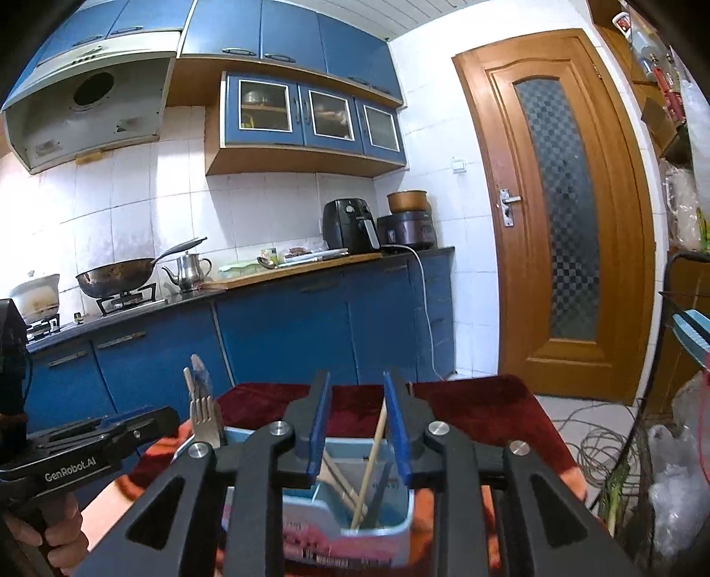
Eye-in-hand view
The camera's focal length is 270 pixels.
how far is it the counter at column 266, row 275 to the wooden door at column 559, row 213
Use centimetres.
122.2 centimetres
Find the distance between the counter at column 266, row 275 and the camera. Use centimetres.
73.8 centimetres
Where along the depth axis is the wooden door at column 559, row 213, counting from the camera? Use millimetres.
911 millimetres
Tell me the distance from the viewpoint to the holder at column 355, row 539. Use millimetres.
135 millimetres
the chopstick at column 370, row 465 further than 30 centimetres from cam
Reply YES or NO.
NO
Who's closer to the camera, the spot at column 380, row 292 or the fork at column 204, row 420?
The fork at column 204, row 420
